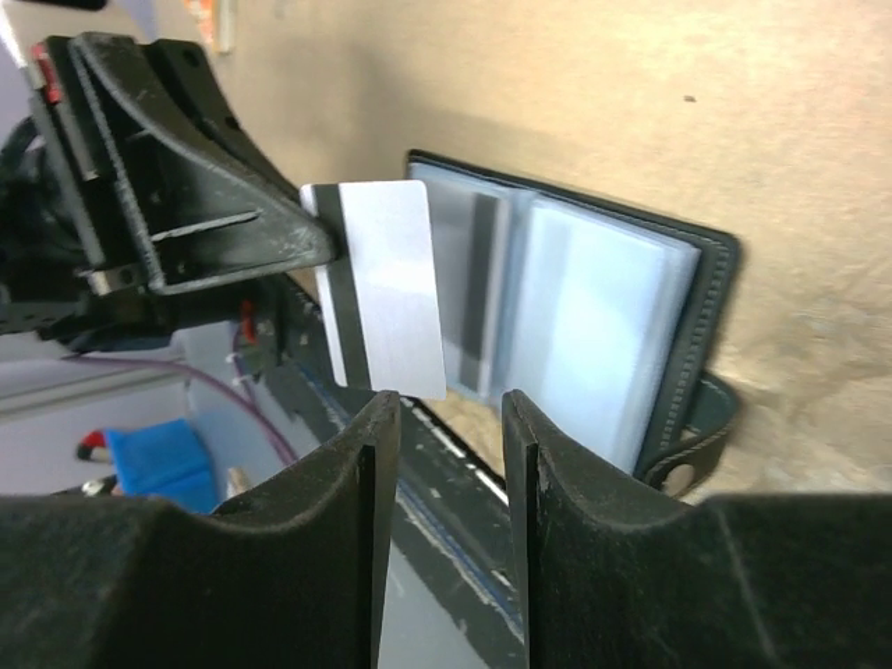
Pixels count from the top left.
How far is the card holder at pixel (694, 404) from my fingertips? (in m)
0.078

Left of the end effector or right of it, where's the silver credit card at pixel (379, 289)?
left

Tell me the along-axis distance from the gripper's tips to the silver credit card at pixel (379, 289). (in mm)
66

